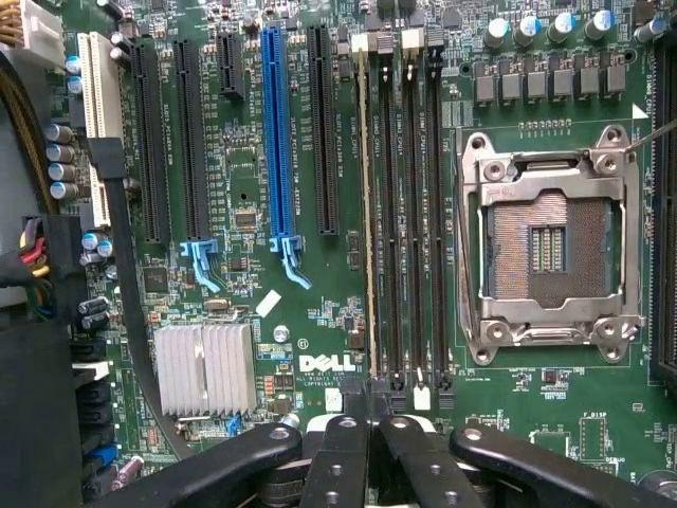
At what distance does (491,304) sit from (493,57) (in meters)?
0.106

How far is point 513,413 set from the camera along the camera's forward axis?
0.190 meters

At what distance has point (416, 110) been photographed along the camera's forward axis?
181 mm

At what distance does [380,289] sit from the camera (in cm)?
18.9

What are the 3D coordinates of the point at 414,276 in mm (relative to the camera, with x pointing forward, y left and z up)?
(187, -34, -8)

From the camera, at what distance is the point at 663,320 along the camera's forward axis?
0.581ft

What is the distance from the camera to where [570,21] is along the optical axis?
0.166m

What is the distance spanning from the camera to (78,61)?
18.9cm

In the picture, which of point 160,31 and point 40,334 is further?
point 160,31

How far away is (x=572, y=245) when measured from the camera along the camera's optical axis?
0.178 m

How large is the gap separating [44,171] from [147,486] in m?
0.181

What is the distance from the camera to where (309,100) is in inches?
7.36

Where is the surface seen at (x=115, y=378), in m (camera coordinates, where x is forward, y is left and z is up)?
(0.210, 0.113, -0.061)

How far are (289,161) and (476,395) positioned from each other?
5.39 inches

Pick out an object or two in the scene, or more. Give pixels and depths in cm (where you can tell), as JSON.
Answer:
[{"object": "ram stick", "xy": [367, 211], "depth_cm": 18.6}, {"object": "processor socket", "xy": [550, 249], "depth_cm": 18.1}, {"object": "heat sink", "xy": [204, 367], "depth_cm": 19.4}, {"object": "black cable", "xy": [122, 275]}]

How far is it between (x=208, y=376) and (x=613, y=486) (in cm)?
16.1
